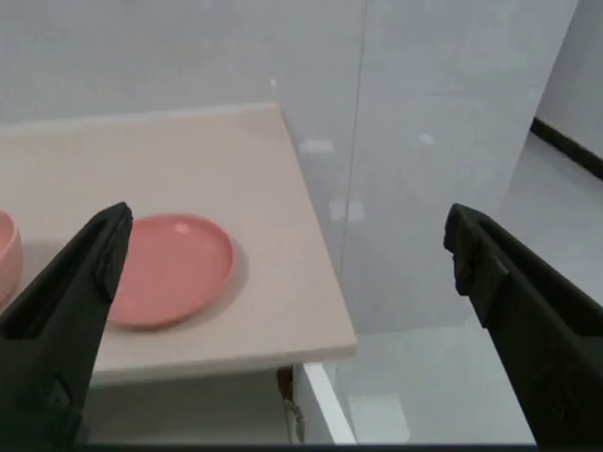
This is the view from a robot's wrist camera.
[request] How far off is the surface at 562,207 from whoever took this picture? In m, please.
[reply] approx. 1.72 m
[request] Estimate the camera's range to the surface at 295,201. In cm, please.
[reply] approx. 55 cm
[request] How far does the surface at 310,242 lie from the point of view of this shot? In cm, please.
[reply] approx. 49 cm
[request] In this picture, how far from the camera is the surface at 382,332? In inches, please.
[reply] approx. 54 in
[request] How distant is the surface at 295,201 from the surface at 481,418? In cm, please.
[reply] approx. 90 cm
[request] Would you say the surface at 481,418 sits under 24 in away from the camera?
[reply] no
